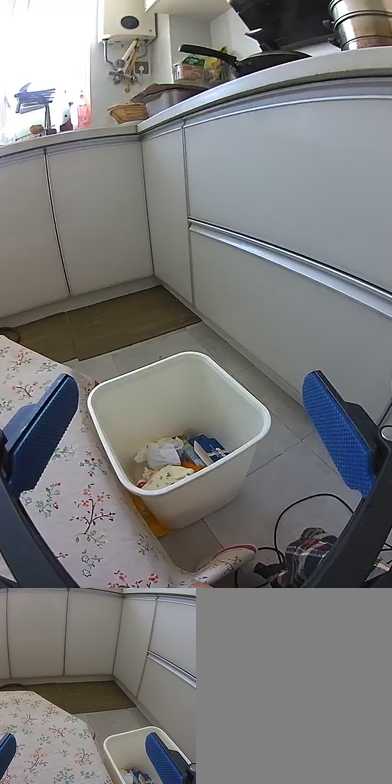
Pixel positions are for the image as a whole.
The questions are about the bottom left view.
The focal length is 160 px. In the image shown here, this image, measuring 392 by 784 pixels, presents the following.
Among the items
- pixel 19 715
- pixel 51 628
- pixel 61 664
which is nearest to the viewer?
pixel 19 715

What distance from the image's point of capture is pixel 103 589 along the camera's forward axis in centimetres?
96.4

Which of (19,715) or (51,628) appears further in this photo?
(51,628)

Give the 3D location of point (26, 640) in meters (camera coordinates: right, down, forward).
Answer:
(-0.473, -0.308, 0.967)

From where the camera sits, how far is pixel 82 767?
34.3 cm

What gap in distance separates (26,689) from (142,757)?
35.76 inches

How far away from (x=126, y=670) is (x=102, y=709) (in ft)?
1.063

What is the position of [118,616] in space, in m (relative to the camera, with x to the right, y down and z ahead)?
(0.159, -0.512, 1.106)

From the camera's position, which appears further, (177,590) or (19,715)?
(177,590)

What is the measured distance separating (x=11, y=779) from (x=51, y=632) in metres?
0.933

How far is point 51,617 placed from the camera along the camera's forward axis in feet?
3.133

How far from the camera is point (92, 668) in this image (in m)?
1.246

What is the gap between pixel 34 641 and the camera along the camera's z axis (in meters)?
0.990

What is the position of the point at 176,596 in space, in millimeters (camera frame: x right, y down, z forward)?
(379, -420, 605)

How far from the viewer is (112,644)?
3.937 feet

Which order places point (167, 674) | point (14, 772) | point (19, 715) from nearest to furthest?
point (14, 772)
point (19, 715)
point (167, 674)

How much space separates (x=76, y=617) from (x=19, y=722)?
2.687 feet

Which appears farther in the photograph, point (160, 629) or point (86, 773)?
point (160, 629)

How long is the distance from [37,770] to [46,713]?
0.228m

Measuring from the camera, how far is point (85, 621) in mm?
1046

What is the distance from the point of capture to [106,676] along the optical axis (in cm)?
134.3

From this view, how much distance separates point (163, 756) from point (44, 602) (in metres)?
1.064

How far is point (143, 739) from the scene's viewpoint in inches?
20.18
